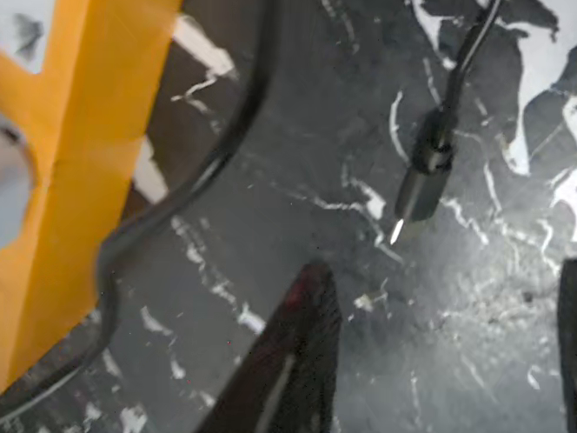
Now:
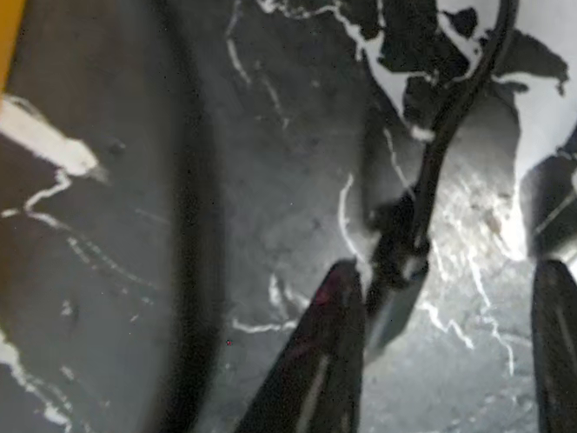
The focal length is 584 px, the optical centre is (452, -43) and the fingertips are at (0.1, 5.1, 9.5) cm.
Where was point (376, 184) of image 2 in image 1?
[417, 100]
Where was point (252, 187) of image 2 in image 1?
[332, 95]
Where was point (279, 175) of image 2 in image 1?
[350, 87]
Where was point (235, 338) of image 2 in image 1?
[315, 211]
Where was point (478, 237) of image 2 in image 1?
[491, 151]
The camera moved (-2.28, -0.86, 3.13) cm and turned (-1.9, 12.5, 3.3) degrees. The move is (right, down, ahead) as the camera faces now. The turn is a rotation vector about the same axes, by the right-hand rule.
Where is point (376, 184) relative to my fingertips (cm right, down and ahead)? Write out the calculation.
In image 1: (417, 100)
Lens distortion: small
With the camera's turn undone = (417, 100) rotated by (1.9, -12.5, -3.3) degrees = (294, 90)
Parallax in y = 90 − 184 = -94 px
Pixels from centre = 90 − (-43) = 133 px
Depth = (focal length × move down − pixels from centre × move ahead) ÷ parallax = (584 × (-0.86) − 133 × 3.13) ÷ (-94) = (-502.24 − 416.29) ÷ (-94) = -918.53 ÷ (-94) = 9.8 cm
Right of the camera ≈ -1.3 cm
Down from the camera ≈ 3.5 cm
From the fingertips = (right, down, depth) − fingertips = (-1.3, 3.5, 9.8) − (0.1, 5.1, 9.5) = (-1.4, -1.6, 0.3) cm
Would closing now pinch that exact spot? maybe
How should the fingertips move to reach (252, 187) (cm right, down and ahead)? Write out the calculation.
In image 1: (332, 95)
Lens distortion: small
With the camera's turn undone = (332, 95) rotated by (1.9, -12.5, -3.3) degrees = (201, 95)
Parallax in y = 95 − 187 = -92 px
Pixels from centre = 95 − (-43) = 138 px
Depth = (focal length × move down − pixels from centre × move ahead) ÷ parallax = (584 × (-0.86) − 138 × 3.13) ÷ (-92) = (-502.24 − 431.94) ÷ (-92) = -934.18 ÷ (-92) = 10.2 cm
Right of the camera ≈ -3.5 cm
Down from the camera ≈ 3.7 cm
From the fingertips = (right, down, depth) − fingertips = (-3.5, 3.7, 10.2) − (0.1, 5.1, 9.5) = (-3.6, -1.4, 0.7) cm
Would closing now pinch that exact spot? maybe
